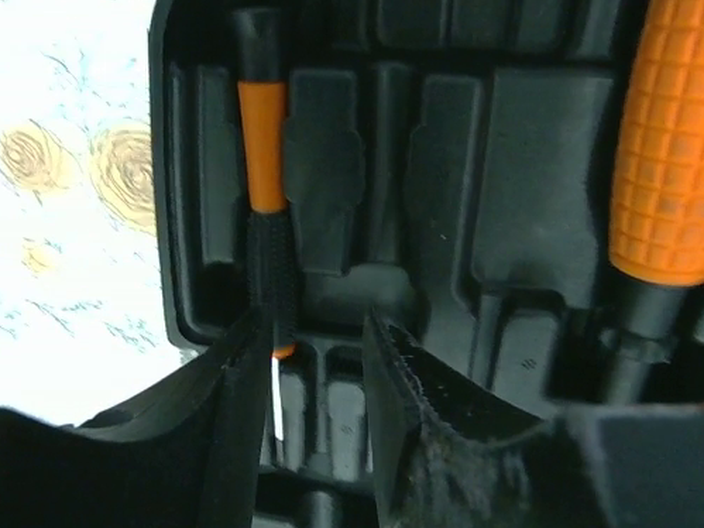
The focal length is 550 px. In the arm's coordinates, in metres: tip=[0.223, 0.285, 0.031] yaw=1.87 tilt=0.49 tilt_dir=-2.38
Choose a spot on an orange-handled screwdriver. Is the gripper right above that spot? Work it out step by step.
Orange-handled screwdriver: at (692, 136)
Spot straight below the gripper: (319, 312)
Error right in the image ≈ 0.075 m
Error up in the image ≈ 0.055 m
Image right, in the arm's axes = (cos(yaw), sin(yaw)) = (cos(1.87), sin(1.87)) = (-0.295, 0.956)
Image up, in the arm's axes = (-sin(yaw), cos(yaw)) = (-0.956, -0.295)
Move = error right × image right + error up × image up = 0.075 × (-0.295, 0.956) + 0.055 × (-0.956, -0.295) = (-0.075, 0.055) m
Target = tip + move = (0.223, 0.285) + (-0.075, 0.055) = (0.148, 0.340) m
Length of the move = √((-0.075)² + 0.055²) = 0.093 m
Lined up (within 0.02 m)? 0.093 ≥ 0.02, so no
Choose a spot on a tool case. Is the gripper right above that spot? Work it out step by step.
Tool case: at (463, 37)
Spot straight below the gripper: (319, 312)
Error right in the image ≈ 0.032 m
Error up in the image ≈ 0.072 m
Image right, in the arm's axes = (cos(yaw), sin(yaw)) = (cos(1.87), sin(1.87)) = (-0.295, 0.956)
Image up, in the arm's axes = (-sin(yaw), cos(yaw)) = (-0.956, -0.295)
Move = error right × image right + error up × image up = 0.032 × (-0.295, 0.956) + 0.072 × (-0.956, -0.295) = (-0.078, 0.009) m
Target = tip + move = (0.223, 0.285) + (-0.078, 0.009) = (0.145, 0.294) m
Length of the move = √((-0.078)² + 0.009²) = 0.079 m
Lined up (within 0.02 m)? 0.079 ≥ 0.02, so no
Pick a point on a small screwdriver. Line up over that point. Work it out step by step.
Small screwdriver: at (256, 27)
Spot straight below the gripper: (319, 312)
Error right in the image ≈ -0.013 m
Error up in the image ≈ 0.073 m
Image right, in the arm's axes = (cos(yaw), sin(yaw)) = (cos(1.87), sin(1.87)) = (-0.295, 0.956)
Image up, in the arm's axes = (-sin(yaw), cos(yaw)) = (-0.956, -0.295)
Move = error right × image right + error up × image up = -0.013 × (-0.295, 0.956) + 0.073 × (-0.956, -0.295) = (-0.066, -0.034) m
Target = tip + move = (0.223, 0.285) + (-0.066, -0.034) = (0.157, 0.251) m
Length of the move = √((-0.066)² + (-0.034)²) = 0.074 m
Lined up before the move (within 0.02 m)? 0.074 ≥ 0.02, so no
